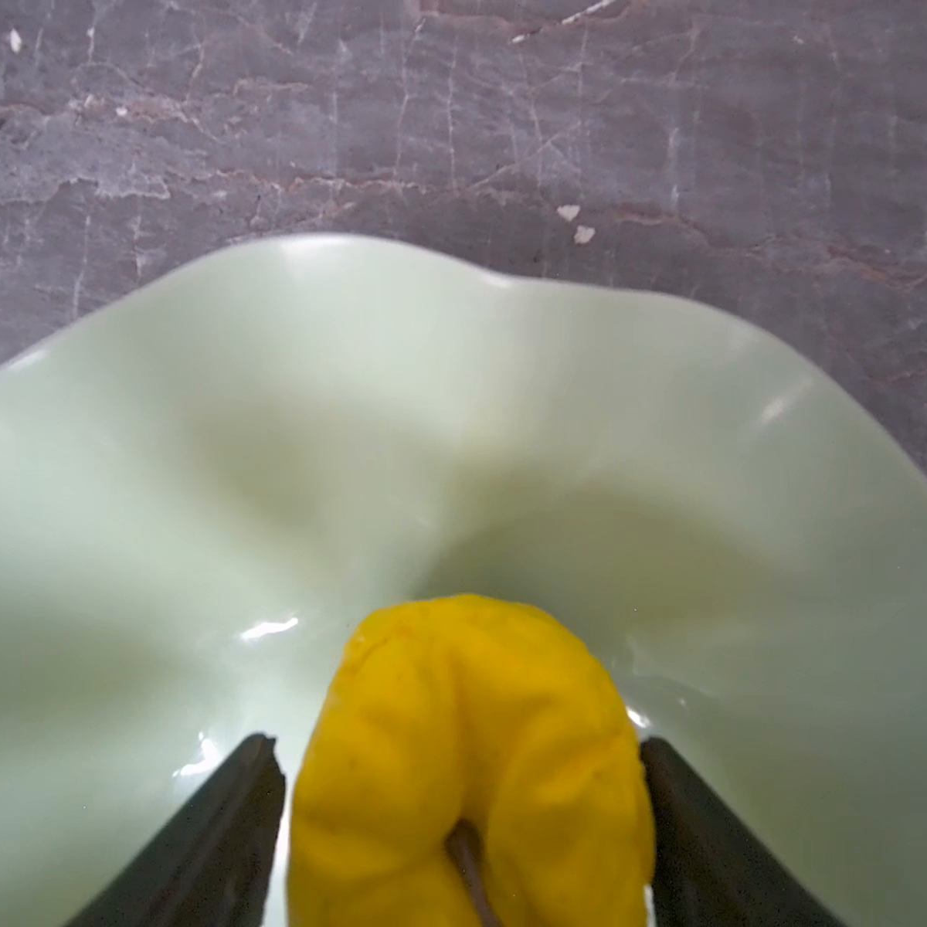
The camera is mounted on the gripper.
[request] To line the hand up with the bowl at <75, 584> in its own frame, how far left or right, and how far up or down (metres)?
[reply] The in-plane displacement from the gripper axis to the bowl at <75, 584> amounts to 0.079 m to the left and 0.022 m up.
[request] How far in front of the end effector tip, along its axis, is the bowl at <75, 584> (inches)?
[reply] 0.7 in along the approach axis.
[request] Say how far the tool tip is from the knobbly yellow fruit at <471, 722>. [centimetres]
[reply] The fingertips are 2.0 cm from the knobbly yellow fruit at <471, 722>.
